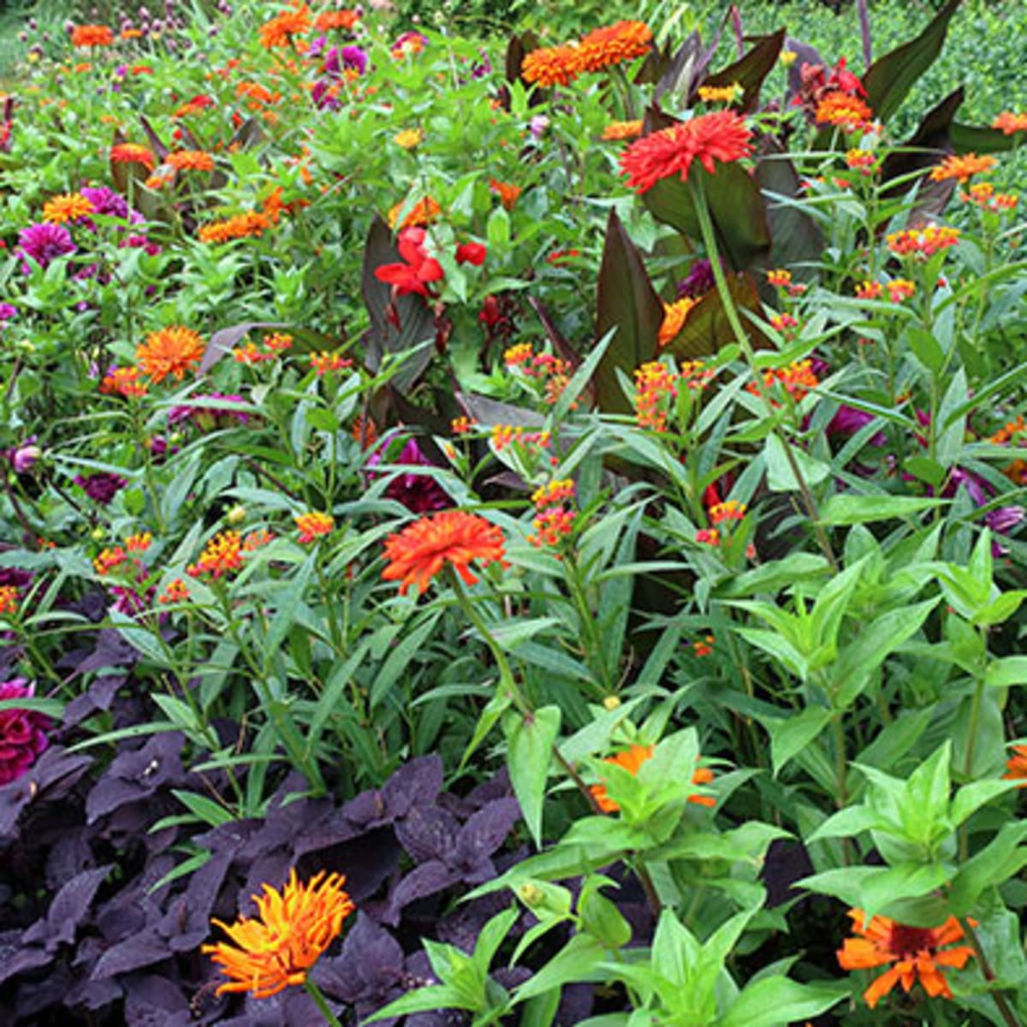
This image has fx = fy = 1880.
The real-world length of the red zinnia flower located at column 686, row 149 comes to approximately 0.10 m.
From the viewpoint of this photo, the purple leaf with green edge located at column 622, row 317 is 1.78 m away.
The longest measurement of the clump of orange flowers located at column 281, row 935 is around 0.11 m.
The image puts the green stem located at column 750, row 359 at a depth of 1.33 m.
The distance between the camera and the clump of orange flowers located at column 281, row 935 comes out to 1.19 m.
